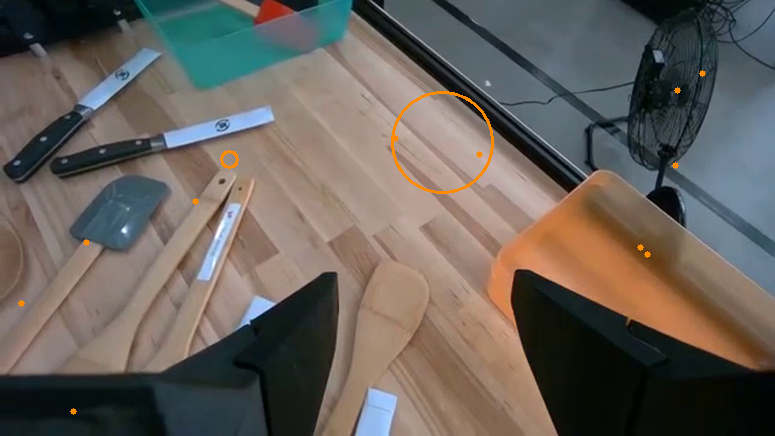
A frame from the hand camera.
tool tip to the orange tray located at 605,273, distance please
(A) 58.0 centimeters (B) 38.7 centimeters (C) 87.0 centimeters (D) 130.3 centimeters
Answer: (B)
